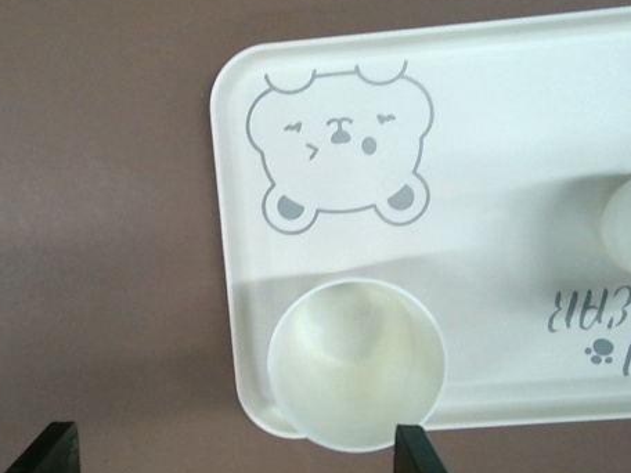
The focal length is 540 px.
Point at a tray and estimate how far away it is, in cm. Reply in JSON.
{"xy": [446, 162], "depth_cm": 29.8}
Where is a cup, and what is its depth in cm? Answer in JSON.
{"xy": [356, 365], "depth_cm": 31.1}
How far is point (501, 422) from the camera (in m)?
0.30
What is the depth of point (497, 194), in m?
0.30
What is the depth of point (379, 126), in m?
0.30
